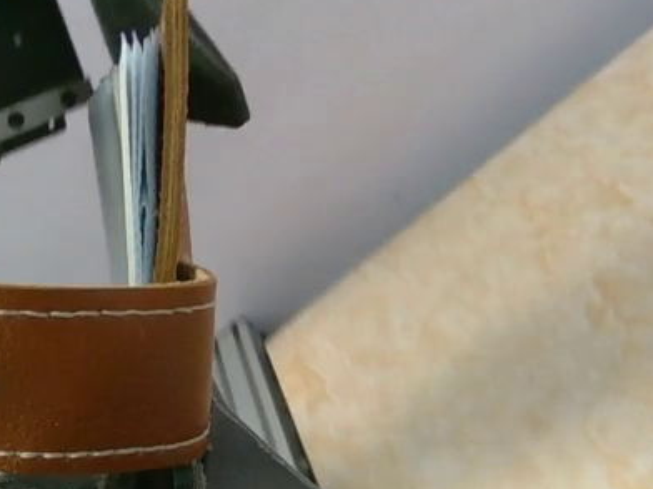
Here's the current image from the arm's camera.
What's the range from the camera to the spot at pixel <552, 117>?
About 0.710 metres.
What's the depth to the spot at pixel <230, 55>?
About 0.640 metres.
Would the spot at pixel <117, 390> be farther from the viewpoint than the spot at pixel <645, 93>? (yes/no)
No.
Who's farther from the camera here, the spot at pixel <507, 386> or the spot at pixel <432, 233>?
The spot at pixel <432, 233>.
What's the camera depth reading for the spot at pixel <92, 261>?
About 0.702 metres.
